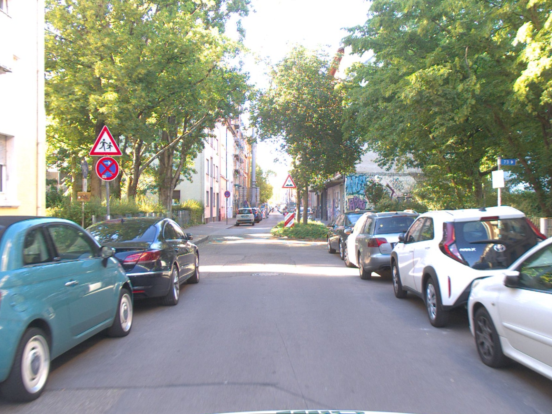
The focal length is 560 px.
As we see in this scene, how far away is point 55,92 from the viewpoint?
18229mm

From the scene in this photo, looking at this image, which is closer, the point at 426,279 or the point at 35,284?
the point at 35,284

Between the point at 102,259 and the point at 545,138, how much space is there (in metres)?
15.5

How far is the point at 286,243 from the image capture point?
2450 centimetres

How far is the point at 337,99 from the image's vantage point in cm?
2888

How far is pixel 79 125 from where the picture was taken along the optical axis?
18.5 meters

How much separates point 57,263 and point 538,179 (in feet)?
50.1

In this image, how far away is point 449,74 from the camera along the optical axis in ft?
50.5

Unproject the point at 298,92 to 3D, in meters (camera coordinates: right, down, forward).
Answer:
(1.15, -5.47, 27.77)

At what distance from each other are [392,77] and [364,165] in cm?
3016

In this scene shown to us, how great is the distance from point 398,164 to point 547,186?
23.3 meters

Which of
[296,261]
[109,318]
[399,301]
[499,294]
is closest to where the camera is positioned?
[499,294]

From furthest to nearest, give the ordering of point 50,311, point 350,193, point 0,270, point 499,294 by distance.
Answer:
point 350,193, point 499,294, point 50,311, point 0,270

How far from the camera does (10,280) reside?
4610 millimetres

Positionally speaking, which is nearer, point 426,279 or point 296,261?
point 426,279

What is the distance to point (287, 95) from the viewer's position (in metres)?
28.5

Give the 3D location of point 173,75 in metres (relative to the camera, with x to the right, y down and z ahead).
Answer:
(-3.88, -4.71, 21.09)

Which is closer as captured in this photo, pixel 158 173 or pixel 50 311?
pixel 50 311

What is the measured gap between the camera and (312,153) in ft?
95.7

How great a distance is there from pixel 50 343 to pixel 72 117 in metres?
13.4

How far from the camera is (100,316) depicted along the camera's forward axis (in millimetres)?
6037

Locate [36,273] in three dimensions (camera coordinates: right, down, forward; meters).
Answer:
(-2.10, 0.55, 4.95)

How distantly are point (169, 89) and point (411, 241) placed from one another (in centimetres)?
1523
